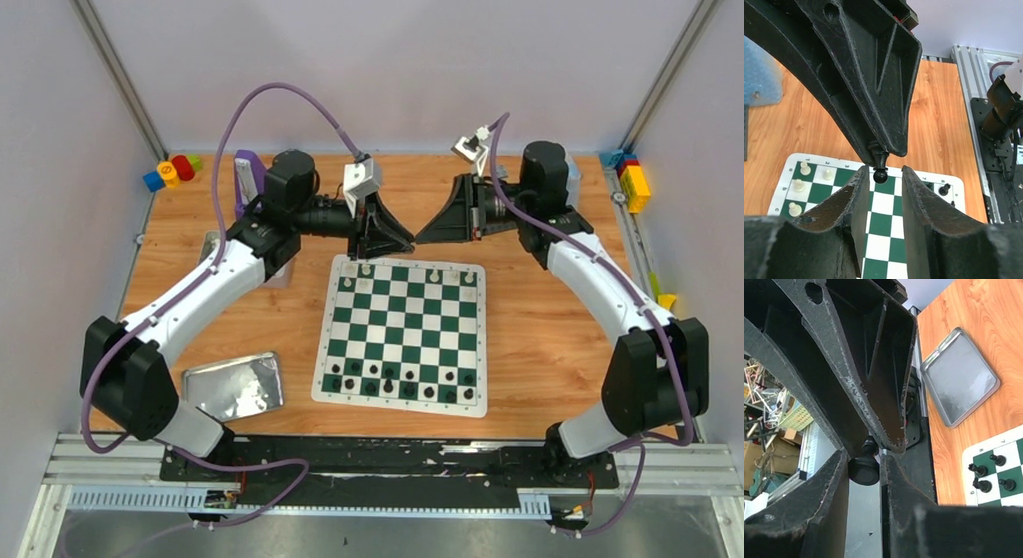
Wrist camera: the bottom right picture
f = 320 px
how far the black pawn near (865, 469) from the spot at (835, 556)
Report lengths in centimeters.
5.3 centimeters
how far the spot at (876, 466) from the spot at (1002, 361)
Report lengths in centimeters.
44.0 centimeters
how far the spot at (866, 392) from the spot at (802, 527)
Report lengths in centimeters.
9.2 centimeters
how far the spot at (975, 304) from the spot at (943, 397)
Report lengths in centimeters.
20.0 centimeters
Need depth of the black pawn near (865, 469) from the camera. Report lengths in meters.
0.140 meters
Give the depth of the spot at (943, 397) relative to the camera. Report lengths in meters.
0.600 meters
